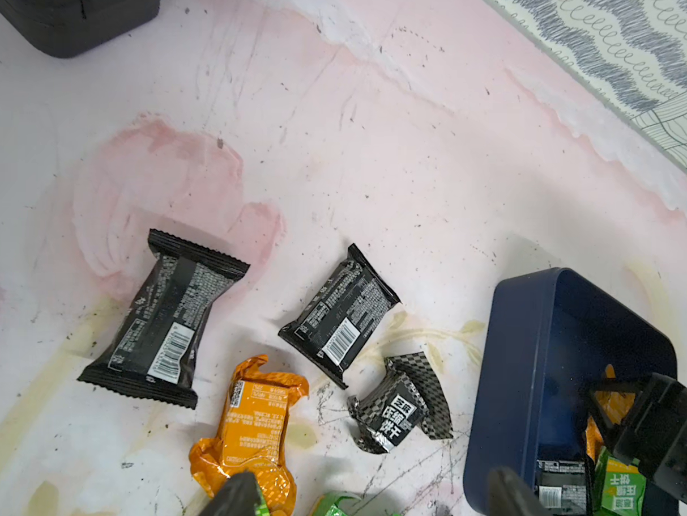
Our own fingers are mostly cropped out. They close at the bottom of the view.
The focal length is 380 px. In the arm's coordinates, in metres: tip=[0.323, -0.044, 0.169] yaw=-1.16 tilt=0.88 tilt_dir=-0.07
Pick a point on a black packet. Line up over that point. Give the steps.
Black packet: pixel (144, 367)
Spot straight below the gripper: (253, 440)
Gap right in the image: about -0.056 m
Gap up in the image: about 0.034 m
Image right, in the arm's axes = (cos(yaw), sin(yaw)) = (cos(-1.16), sin(-1.16)) = (0.399, -0.917)
Image up, in the arm's axes = (-sin(yaw), cos(yaw)) = (0.917, 0.399)
Move = gap right * image right + gap up * image up = -0.056 * (0.399, -0.917) + 0.034 * (0.917, 0.399) = (0.009, 0.065) m
Target = tip + move = (0.323, -0.044) + (0.009, 0.065) = (0.332, 0.021) m
Distance to move = sqrt(0.009^2 + 0.065^2) = 0.066 m
Lined up already (within 0.02 m)? 0.066 >= 0.02, so no
